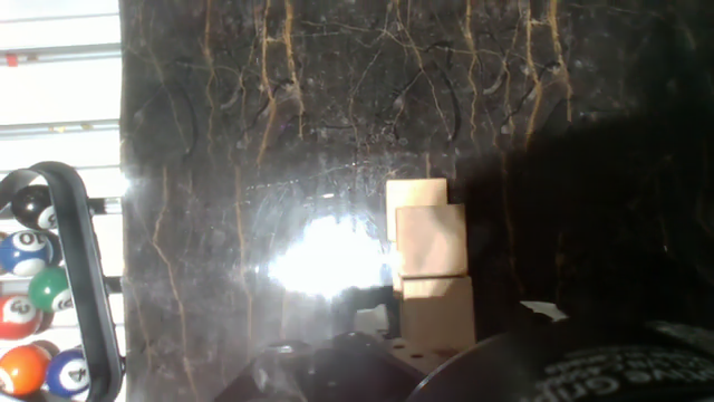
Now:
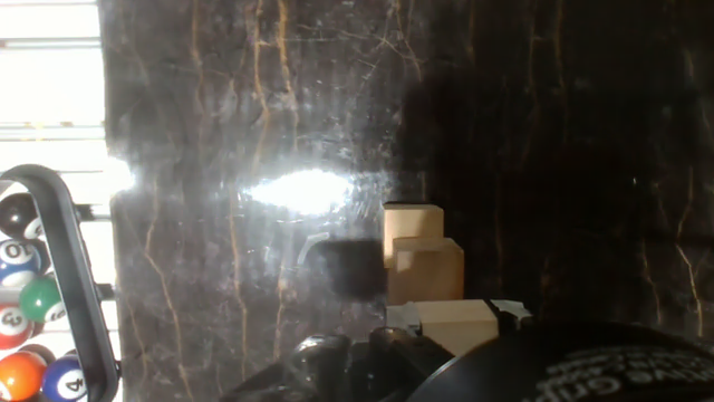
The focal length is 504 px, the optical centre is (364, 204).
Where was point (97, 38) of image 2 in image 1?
[118, 45]
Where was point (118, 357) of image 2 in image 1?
[123, 352]
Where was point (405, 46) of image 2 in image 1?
[405, 36]
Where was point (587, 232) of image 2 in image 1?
[601, 210]
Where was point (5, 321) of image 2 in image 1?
[13, 308]
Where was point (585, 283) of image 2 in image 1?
[603, 263]
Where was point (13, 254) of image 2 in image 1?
[27, 241]
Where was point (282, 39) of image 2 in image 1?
[288, 35]
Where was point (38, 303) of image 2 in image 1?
[47, 290]
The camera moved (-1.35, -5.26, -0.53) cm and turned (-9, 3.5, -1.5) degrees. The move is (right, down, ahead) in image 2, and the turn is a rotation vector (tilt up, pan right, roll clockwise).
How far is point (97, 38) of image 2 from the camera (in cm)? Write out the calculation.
Same point in image 1: (118, 45)
Lens distortion: small
With the camera's turn undone = (118, 45) rotated by (9, -3.5, 1.5) degrees = (66, -62)
Disparity in y = -62 - 38 = -100 px
Pixels from centre = -62 - 204 = -266 px
Depth = (focal length · move down - pixels from centre · move ahead) / disparity = (504 · (-5.26) - (-266) · (-0.53)) / (-100) = (-2651.04 - 140.98) / (-100) = -2792.02 / (-100) = 27.9 cm
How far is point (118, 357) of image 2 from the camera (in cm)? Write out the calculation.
Same point in image 1: (123, 352)
Lens distortion: small
With the camera's turn undone = (123, 352) rotated by (9, -3.5, 1.5) degrees = (90, 266)
Disparity in y = 266 - 357 = -91 px
Pixels from centre = 266 - 204 = 62 px
Depth = (focal length · move down - pixels from centre · move ahead) / disparity = (504 · (-5.26) - 62 · (-0.53)) / (-91) = (-2651.04 - (-32.86)) / (-91) = -2618.18 / (-91) = 28.8 cm
